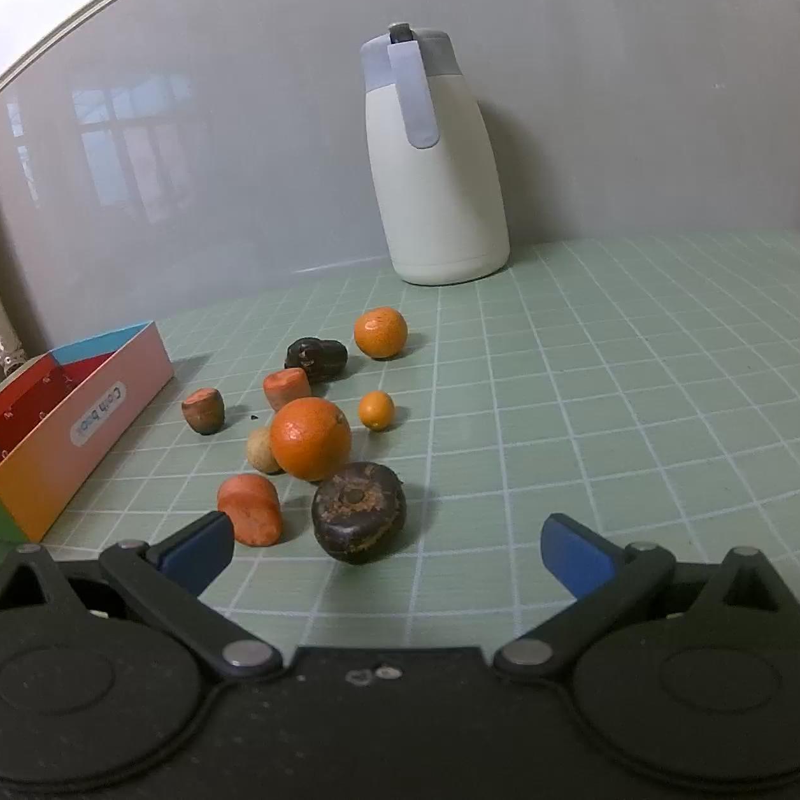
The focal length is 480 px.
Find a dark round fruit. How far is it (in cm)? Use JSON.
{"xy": [360, 505], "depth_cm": 18.4}
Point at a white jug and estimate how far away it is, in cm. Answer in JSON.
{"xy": [458, 246], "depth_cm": 43.2}
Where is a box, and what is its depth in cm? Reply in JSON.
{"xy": [62, 410], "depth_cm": 27.4}
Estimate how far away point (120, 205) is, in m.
0.582
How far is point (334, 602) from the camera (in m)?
0.170
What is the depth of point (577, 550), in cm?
10.5
